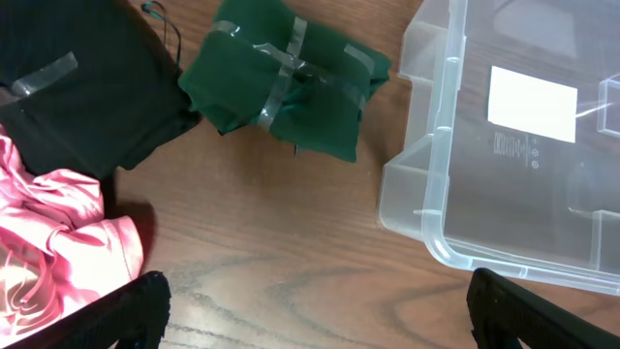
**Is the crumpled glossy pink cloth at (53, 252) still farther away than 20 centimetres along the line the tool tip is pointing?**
no

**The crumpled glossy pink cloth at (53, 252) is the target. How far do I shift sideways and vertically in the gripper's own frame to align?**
19.5 centimetres left, 8.3 centimetres down

